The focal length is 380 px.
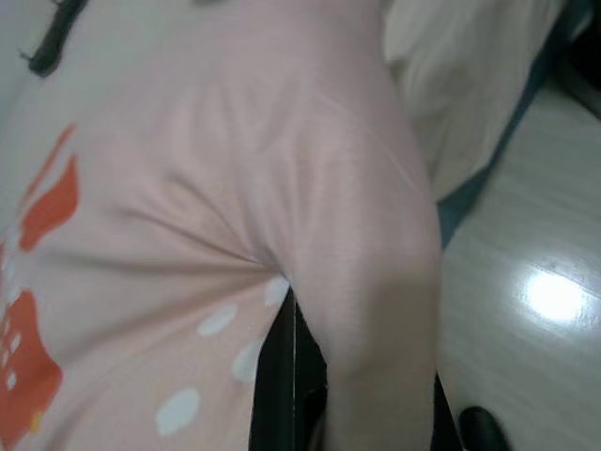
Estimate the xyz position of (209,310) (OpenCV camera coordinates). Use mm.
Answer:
(-28, 27, 115)

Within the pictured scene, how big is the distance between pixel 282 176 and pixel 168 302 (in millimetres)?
61

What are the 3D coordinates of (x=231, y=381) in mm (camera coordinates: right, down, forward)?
(-18, 43, 101)

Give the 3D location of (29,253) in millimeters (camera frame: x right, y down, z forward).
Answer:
(-121, 14, 169)

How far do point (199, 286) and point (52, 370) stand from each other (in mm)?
75

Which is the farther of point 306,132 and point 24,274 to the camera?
point 24,274

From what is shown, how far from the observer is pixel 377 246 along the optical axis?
6.9 centimetres

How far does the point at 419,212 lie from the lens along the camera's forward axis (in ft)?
0.250

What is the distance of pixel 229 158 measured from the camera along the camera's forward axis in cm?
11.2

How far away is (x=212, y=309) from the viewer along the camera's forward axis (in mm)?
115

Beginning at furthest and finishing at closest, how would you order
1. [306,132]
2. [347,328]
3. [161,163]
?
1. [161,163]
2. [306,132]
3. [347,328]

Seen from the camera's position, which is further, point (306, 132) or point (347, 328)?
point (306, 132)

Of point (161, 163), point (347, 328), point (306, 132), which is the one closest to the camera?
point (347, 328)

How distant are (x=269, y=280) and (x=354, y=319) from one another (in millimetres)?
47

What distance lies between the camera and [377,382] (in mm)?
64

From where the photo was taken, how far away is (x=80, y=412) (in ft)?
0.400

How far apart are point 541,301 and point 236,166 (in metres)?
0.736

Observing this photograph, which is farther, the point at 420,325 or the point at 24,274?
the point at 24,274

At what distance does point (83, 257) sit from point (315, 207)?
4.26 inches

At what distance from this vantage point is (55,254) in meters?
0.154

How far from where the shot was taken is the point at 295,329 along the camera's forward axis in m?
0.070

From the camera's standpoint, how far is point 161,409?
0.347ft
